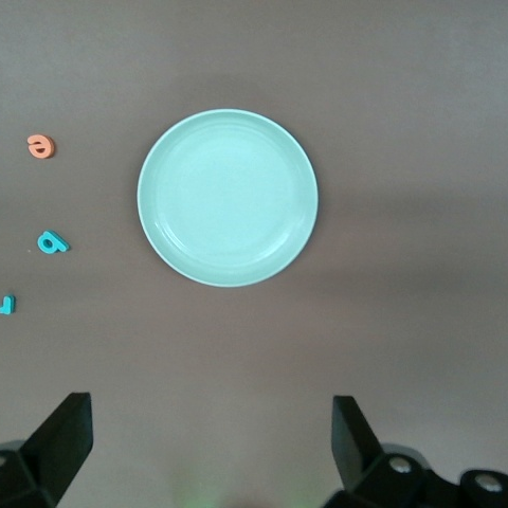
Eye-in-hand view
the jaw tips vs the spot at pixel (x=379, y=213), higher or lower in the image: lower
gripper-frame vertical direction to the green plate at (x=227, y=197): up
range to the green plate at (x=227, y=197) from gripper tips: 13.0 inches
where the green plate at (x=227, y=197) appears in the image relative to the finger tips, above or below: above
